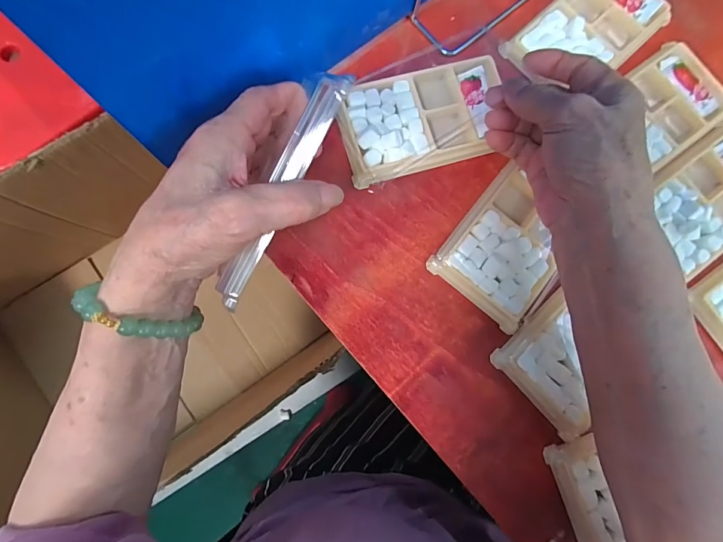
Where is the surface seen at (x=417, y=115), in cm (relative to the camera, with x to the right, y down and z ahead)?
(4.3, -11.8, 28.3)

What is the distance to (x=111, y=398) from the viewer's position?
0.208m

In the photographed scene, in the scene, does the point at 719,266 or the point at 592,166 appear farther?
the point at 719,266

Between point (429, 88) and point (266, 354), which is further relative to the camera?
point (266, 354)

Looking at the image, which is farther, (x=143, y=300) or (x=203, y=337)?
(x=203, y=337)

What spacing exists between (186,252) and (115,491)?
0.562ft

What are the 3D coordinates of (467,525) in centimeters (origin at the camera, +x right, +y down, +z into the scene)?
(9.3, 22.3, 32.5)

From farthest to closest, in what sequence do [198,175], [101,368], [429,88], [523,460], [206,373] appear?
[206,373]
[429,88]
[523,460]
[101,368]
[198,175]

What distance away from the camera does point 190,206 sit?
173 mm

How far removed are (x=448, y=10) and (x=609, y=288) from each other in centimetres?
26.0

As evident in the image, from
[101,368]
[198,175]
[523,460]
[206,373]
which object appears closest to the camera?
[198,175]

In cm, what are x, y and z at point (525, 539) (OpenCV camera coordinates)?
(11.2, 18.4, 25.4)

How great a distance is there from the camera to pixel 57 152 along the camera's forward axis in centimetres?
38.8

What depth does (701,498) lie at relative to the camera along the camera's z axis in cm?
16.8

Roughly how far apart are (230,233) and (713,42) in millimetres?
433

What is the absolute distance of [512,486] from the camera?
10.23 inches

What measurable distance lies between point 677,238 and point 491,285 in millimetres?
153

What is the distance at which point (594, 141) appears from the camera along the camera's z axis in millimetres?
190

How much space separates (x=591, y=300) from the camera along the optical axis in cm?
20.7

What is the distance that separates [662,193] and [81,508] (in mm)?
448

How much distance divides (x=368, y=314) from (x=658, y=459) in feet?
0.578

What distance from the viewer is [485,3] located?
315 millimetres

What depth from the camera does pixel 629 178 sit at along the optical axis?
18.6 cm
